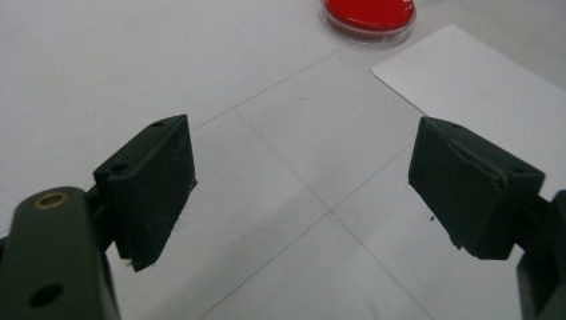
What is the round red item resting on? The round red item is resting on a pale surface marked with thin lines.
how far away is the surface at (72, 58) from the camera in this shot 0.209 meters
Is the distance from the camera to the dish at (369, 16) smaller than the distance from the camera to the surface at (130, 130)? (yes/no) No
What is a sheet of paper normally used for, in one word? Writing
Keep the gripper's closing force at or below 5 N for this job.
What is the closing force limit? The closing force limit is 5 N.
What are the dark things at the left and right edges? Gripper fingers
